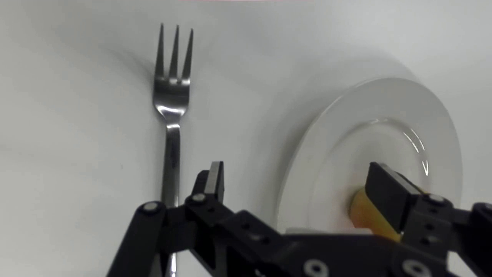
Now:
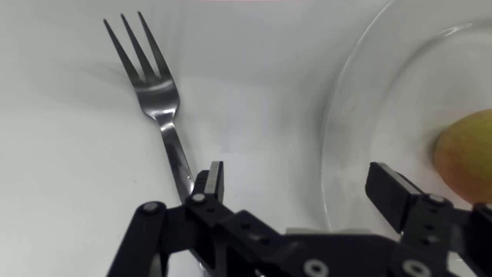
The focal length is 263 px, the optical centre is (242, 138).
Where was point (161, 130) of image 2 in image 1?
[167, 127]
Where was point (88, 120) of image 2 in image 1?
[102, 96]
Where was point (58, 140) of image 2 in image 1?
[63, 104]
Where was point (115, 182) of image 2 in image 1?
[103, 160]
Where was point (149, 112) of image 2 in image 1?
[159, 107]
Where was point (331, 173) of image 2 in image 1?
[283, 201]
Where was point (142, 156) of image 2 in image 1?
[138, 143]
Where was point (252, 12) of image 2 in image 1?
[263, 62]
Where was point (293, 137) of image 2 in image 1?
[264, 165]
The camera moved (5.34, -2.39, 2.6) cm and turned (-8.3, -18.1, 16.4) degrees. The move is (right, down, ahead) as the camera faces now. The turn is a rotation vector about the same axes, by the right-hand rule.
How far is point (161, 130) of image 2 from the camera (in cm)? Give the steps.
In image 1: (167, 127)
Lens distortion: small
Corrected for the turn = (167, 127) rotated by (8.3, 18.1, -16.4) degrees = (245, 99)
Disparity in x = 245 - 161 = 84 px
Pixels from centre = 245 - 242 = 3 px
Depth = (focal length * move right - pixels from centre * move ahead) / disparity = (263 * 5.34 - 3 * 2.6) / 84 = (1404.42 - 7.8) / 84 = 1396.62 / 84 = 16.6 cm
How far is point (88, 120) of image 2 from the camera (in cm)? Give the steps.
In image 1: (102, 96)
Lens distortion: small
Corrected for the turn = (102, 96) rotated by (8.3, 18.1, -16.4) degrees = (183, 90)
Disparity in x = 183 - 88 = 95 px
Pixels from centre = 183 - 242 = -59 px
Depth = (focal length * move right - pixels from centre * move ahead) / disparity = (263 * 5.34 - (-59) * 2.6) / 95 = (1404.42 - (-153.4)) / 95 = 1557.82 / 95 = 16.4 cm
